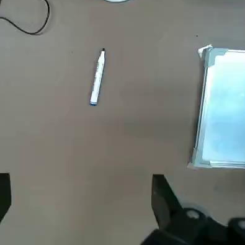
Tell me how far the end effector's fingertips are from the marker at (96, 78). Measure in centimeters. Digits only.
43
